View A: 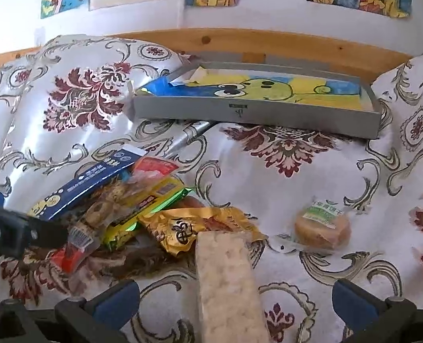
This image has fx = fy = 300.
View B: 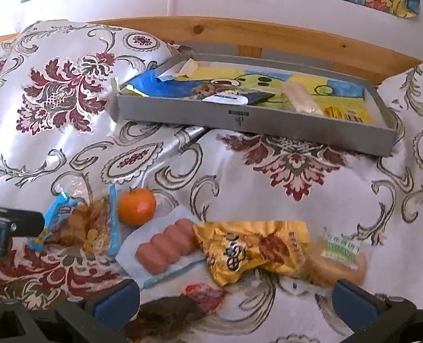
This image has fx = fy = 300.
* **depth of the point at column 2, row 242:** 12.3 cm
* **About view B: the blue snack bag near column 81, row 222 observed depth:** 26.2 cm
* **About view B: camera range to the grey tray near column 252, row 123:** 33.9 cm
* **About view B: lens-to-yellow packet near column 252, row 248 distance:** 23.3 cm
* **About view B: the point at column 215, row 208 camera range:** 28.8 cm
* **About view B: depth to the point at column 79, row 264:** 23.2 cm
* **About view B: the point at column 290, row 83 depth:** 42.8 cm
